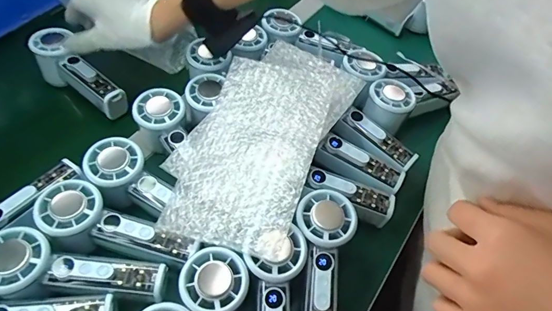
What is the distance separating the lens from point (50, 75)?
1.649 feet

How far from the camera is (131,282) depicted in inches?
13.32

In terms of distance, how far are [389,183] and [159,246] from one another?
0.249 m

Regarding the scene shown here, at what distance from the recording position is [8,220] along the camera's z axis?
0.354 m

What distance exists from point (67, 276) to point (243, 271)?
15.2 cm

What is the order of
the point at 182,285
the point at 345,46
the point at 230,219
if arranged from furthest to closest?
the point at 345,46 → the point at 230,219 → the point at 182,285

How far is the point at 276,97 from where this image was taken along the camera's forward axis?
423 mm

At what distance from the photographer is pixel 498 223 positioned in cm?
21.1

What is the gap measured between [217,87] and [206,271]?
0.719 feet

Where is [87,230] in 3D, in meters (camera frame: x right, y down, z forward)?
(-0.172, 0.069, 0.346)

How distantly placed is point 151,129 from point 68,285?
0.174 metres

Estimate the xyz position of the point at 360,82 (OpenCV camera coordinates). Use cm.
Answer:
(9.8, -8.4, 43.9)

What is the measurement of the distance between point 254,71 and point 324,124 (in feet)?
0.337

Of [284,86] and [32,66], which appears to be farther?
[32,66]

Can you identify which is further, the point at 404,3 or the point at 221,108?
the point at 221,108

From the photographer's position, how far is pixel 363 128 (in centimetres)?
45.3

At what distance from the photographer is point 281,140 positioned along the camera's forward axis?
395mm

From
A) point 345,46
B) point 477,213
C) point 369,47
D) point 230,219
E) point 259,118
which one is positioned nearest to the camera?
point 477,213

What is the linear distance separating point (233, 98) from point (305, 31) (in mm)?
186

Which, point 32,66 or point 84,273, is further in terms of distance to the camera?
point 32,66

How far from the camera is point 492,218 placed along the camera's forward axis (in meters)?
0.216

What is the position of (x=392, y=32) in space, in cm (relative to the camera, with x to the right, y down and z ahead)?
(19.0, -20.0, 62.2)

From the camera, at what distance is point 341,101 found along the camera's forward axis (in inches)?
16.78
